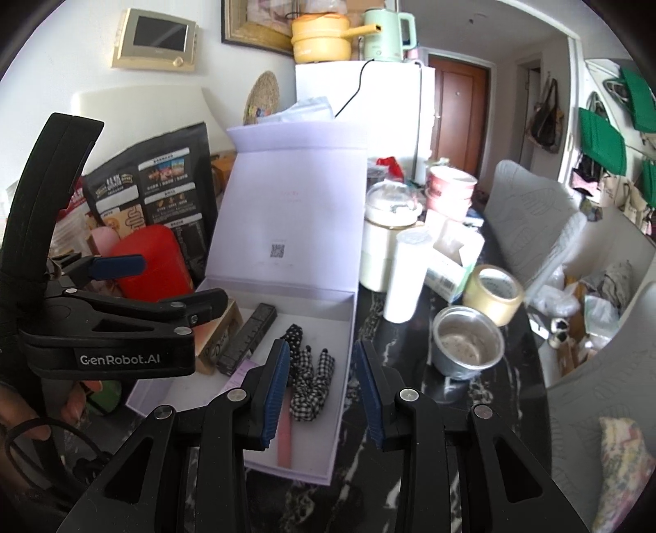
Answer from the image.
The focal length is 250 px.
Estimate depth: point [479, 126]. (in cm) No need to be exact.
254 cm
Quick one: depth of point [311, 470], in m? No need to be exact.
0.20 m
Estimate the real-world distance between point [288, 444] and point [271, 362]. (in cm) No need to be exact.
17 cm
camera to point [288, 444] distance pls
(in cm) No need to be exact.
21 cm
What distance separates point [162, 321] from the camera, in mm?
99 mm
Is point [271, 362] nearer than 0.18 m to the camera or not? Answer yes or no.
Yes
